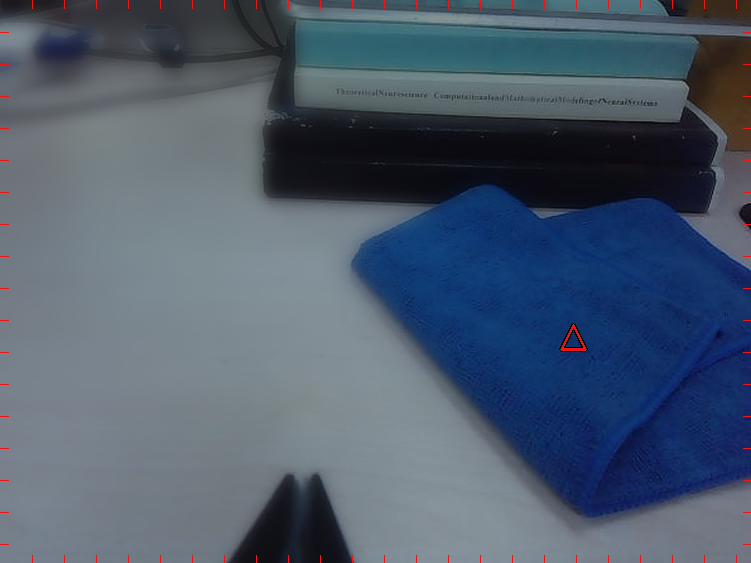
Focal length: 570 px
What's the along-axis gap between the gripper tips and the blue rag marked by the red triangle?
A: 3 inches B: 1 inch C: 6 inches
C
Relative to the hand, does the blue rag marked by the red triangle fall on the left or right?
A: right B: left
A
